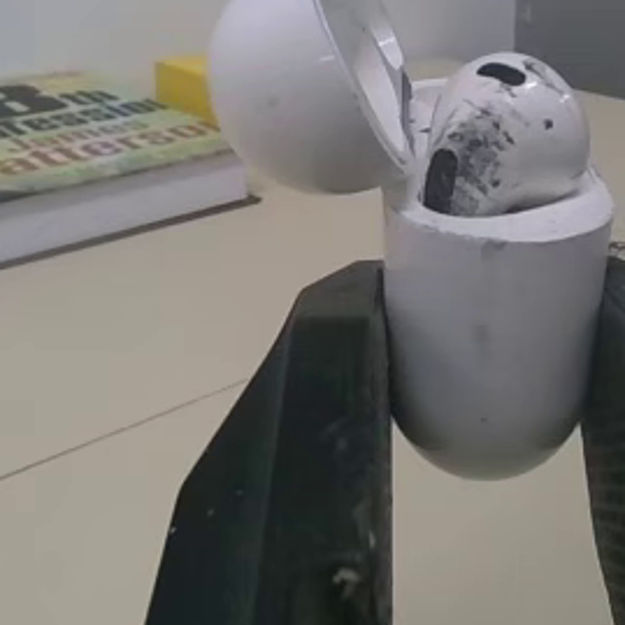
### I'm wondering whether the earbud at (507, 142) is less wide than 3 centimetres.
Yes.

